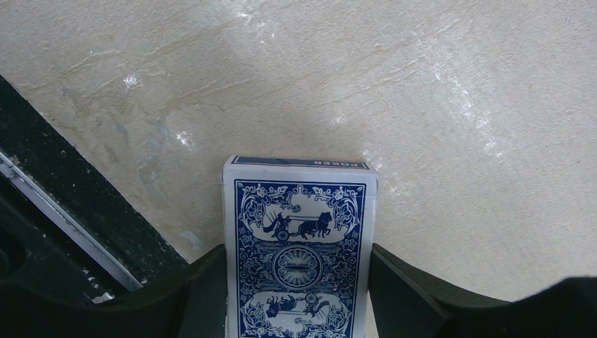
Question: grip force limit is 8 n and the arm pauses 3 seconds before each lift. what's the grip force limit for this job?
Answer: 8 n

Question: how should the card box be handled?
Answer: grip it gently by the sides so it doesn't get crushed

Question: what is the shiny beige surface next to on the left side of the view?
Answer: it's next to a dark strip with a metallic edge.

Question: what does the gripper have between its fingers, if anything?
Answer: a blue and white pack of playing cards

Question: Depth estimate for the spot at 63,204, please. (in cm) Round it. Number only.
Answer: 15

